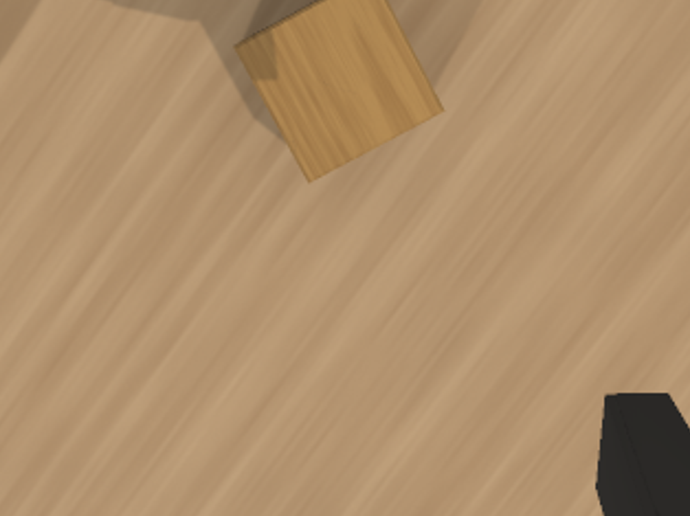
Of the two, the cube seen at [339, 77] and the surface at [152, 284], the farther is the surface at [152, 284].
The 3D distance between the surface at [152, 284] and the cube seen at [339, 77] comes to 7.8 cm.
The z-distance from the camera to the surface at [510, 337] is 29.2 cm.
The surface at [170, 411] lies at roughly 29.4 cm from the camera.
The estimated depth of the surface at [497, 113] from the camera is 27.9 cm.
